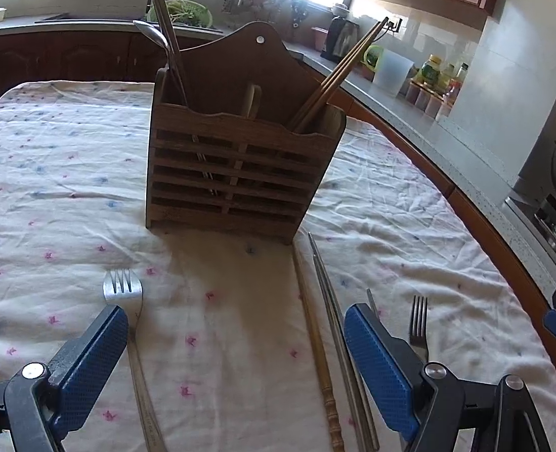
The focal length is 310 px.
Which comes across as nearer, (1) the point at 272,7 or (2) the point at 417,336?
(2) the point at 417,336

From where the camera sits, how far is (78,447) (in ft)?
0.372

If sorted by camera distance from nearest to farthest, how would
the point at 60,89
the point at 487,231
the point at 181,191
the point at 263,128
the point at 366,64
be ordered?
the point at 263,128 → the point at 181,191 → the point at 60,89 → the point at 487,231 → the point at 366,64

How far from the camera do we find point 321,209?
0.374 metres

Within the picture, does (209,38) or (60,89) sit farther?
(209,38)

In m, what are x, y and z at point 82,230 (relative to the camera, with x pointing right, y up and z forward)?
(-0.165, -0.004, 0.228)

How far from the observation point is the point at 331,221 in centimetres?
36.2

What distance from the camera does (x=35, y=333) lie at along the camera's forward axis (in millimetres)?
150

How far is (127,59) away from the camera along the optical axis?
98.3 centimetres

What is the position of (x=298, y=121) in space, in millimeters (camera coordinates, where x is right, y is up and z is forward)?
(20, 92, 266)

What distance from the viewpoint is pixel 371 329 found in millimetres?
99

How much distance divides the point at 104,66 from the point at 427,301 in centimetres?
127.3

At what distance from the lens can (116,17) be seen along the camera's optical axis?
1197 millimetres

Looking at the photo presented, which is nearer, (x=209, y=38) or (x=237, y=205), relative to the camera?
(x=237, y=205)

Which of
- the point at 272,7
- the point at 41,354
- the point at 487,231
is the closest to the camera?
the point at 41,354

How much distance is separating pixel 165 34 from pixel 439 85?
1.285 m

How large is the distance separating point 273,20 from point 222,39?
1.468 m

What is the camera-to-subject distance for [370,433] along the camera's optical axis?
0.181 metres

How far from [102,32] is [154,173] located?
108.6cm

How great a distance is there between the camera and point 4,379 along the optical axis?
0.386ft

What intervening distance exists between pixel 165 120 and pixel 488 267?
48.3cm

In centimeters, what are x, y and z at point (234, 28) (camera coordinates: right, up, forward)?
(-18.1, 96.5, 129.6)

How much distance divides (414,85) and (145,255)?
1.195 m
